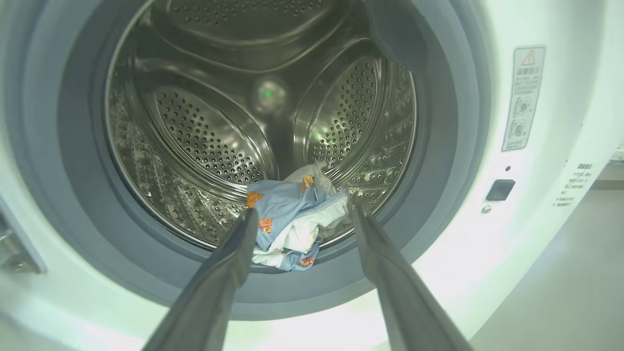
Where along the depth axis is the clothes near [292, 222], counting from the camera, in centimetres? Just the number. 27.9
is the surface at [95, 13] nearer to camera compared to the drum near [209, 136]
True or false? true
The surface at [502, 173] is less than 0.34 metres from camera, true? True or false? true
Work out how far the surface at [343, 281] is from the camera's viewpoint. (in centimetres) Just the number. 25.6
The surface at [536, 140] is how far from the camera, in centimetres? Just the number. 18.7
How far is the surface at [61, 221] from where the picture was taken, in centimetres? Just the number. 14.8
